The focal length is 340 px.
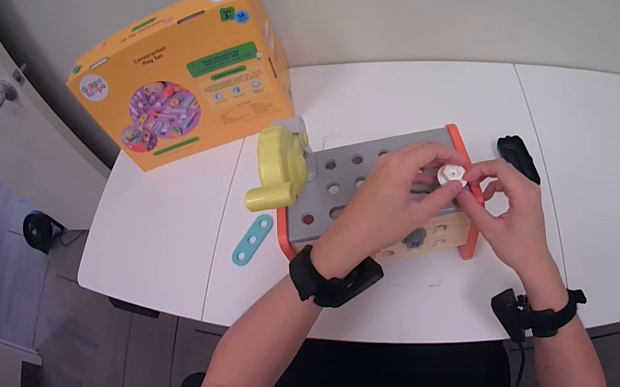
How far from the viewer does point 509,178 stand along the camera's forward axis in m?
0.287

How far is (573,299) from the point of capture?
283mm

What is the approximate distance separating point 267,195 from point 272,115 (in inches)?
17.12

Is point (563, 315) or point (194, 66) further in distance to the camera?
point (194, 66)

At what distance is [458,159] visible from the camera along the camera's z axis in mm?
318

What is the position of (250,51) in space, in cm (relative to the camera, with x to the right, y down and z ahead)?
(-11.1, -24.1, 54.4)

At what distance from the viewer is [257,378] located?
1.066 feet

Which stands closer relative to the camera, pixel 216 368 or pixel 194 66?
pixel 216 368

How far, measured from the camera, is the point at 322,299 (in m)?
0.328

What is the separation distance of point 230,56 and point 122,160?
1.510 feet

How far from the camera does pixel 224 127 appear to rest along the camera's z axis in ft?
2.261

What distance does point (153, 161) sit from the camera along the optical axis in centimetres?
73.2

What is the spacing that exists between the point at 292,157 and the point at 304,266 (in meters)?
0.104

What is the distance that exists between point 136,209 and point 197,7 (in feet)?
1.451

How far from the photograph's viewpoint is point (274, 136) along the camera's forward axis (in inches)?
11.86

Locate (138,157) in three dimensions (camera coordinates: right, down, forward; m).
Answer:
(-0.405, -0.079, 0.714)

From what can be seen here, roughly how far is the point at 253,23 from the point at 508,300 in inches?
21.64

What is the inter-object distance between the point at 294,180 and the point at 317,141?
1.186 feet

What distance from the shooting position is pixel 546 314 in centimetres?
28.3

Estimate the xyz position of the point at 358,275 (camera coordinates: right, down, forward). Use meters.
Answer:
(0.050, 0.087, 0.351)
